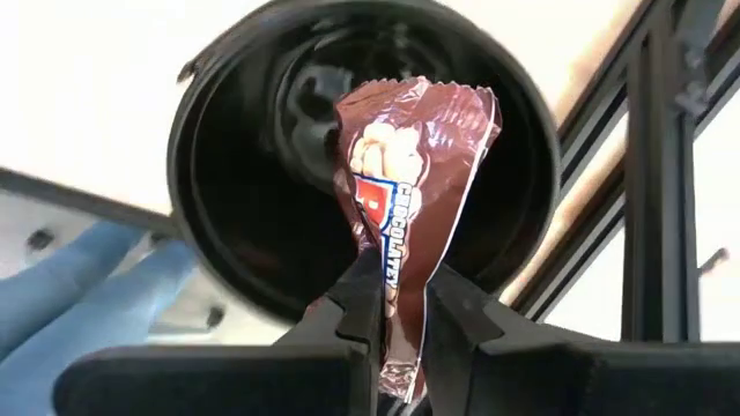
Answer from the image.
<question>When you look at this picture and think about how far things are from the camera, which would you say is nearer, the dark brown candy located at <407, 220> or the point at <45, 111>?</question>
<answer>The dark brown candy located at <407, 220></answer>
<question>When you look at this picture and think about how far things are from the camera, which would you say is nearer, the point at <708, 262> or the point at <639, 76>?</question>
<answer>The point at <639, 76></answer>
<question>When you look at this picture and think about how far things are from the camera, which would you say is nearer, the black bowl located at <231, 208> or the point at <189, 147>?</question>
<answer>The point at <189, 147></answer>
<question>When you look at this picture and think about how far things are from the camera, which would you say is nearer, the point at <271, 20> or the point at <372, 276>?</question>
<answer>The point at <372, 276></answer>
